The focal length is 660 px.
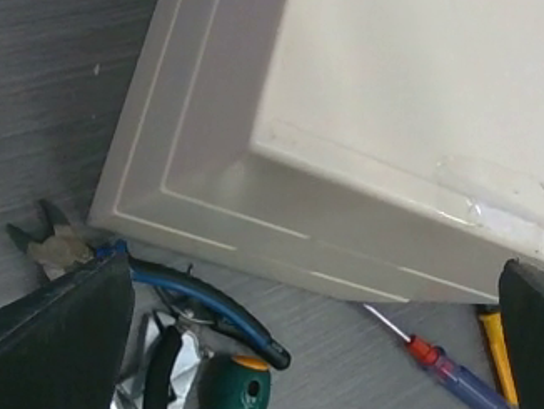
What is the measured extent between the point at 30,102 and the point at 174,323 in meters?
0.147

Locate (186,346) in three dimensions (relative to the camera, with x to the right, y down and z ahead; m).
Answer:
(-0.048, 0.081, 0.379)

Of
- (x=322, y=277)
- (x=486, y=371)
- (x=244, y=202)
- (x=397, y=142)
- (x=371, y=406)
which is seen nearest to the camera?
(x=397, y=142)

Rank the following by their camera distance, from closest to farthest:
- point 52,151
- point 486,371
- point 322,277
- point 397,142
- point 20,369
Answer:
1. point 20,369
2. point 397,142
3. point 322,277
4. point 52,151
5. point 486,371

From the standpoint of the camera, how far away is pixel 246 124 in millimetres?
170

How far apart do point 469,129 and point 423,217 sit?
0.031 meters

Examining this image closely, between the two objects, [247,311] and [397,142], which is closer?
[397,142]

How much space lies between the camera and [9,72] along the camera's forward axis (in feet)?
1.204

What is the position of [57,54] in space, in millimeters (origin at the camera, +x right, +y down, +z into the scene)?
(-121, -85, 379)

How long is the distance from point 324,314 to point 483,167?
0.256m

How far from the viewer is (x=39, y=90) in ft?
1.222

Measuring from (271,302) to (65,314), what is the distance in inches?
12.14

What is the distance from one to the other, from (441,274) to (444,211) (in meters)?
0.083

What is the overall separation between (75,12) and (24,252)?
141 mm

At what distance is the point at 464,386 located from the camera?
457 millimetres

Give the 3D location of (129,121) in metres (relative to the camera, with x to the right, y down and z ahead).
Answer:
(-0.073, -0.043, 0.344)

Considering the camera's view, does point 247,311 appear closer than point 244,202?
No

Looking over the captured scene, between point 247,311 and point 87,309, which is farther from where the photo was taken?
point 247,311

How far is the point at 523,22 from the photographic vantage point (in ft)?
0.670

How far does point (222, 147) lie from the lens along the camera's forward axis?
0.182 metres

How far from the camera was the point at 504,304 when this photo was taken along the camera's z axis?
0.461 ft

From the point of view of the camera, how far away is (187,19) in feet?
0.936

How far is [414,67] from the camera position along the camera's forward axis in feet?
0.602
